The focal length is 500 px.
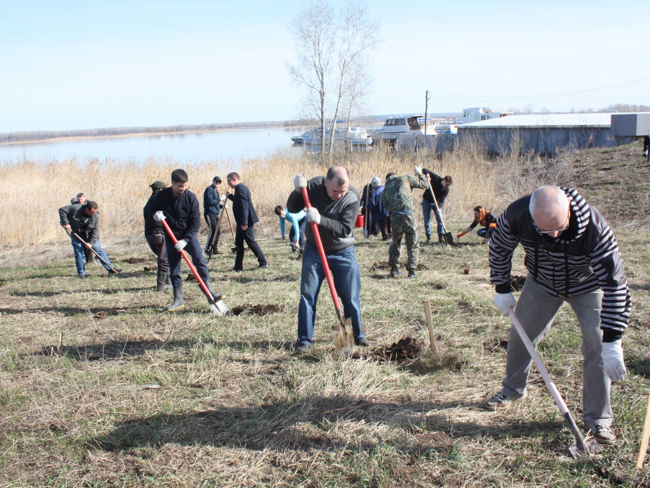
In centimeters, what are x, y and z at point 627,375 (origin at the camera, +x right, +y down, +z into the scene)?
(244, 106, 408)

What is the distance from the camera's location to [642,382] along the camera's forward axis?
3.97 meters

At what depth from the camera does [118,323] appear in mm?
5984

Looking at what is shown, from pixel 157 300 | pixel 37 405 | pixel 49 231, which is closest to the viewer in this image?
pixel 37 405

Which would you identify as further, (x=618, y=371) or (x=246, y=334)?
(x=246, y=334)

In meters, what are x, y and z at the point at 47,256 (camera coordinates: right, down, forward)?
(-6.95, 0.32, 12.23)

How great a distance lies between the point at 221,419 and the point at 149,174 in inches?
581

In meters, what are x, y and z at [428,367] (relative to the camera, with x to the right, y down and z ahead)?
(0.92, 1.10, 4.44)

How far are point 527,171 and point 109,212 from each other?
1559 cm

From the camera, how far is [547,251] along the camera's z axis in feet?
9.78

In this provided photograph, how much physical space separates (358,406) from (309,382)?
1.73 feet

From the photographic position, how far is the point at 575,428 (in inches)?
121

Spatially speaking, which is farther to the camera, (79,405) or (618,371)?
(79,405)

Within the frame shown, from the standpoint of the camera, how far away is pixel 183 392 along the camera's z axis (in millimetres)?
4128

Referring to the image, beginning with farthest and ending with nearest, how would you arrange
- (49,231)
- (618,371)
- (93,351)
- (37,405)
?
(49,231), (93,351), (37,405), (618,371)

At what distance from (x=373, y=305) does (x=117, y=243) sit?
979cm

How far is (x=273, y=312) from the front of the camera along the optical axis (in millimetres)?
6113

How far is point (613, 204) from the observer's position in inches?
564

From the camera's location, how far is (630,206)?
13.8 meters

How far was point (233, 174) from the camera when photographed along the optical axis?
858 cm

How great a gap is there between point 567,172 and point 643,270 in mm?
13367

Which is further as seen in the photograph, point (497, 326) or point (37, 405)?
point (497, 326)

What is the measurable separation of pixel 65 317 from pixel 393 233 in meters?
4.76
